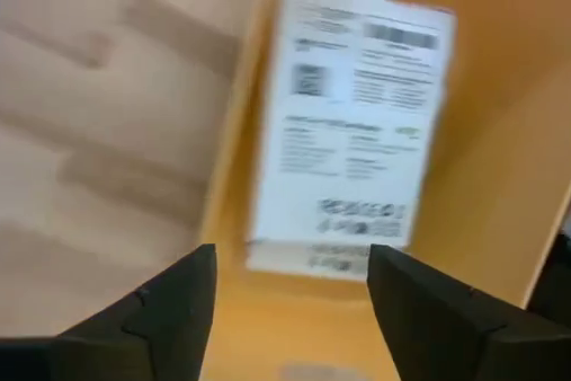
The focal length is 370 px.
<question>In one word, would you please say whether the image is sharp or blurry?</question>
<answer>Blurry</answer>
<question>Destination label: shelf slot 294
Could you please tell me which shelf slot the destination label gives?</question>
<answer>The destination label gives shelf slot 294.</answer>
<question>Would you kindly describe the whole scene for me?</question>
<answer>A white, printed item with dark text and codes lies inside a yellow-orange container. Two dark gripper fingers reach in from the bottom of the view, and a pale, wood-like surface is visible on the left.</answer>
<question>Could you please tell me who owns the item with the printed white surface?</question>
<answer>I'm sorry, but I can't tell who owns it from the photo.</answer>
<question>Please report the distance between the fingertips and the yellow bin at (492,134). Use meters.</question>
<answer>0.132 m.</answer>
